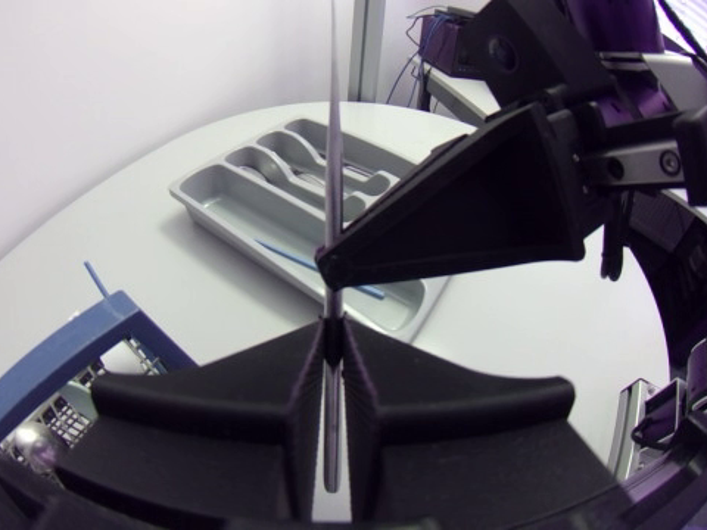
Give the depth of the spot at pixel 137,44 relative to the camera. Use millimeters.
418 mm
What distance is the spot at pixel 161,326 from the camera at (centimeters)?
32.0 cm
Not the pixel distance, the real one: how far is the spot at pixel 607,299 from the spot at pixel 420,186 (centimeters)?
47.6 cm
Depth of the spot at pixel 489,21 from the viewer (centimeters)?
10.2 cm
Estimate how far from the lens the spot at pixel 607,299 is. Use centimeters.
39.1 cm
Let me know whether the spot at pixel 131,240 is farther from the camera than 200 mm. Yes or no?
Yes
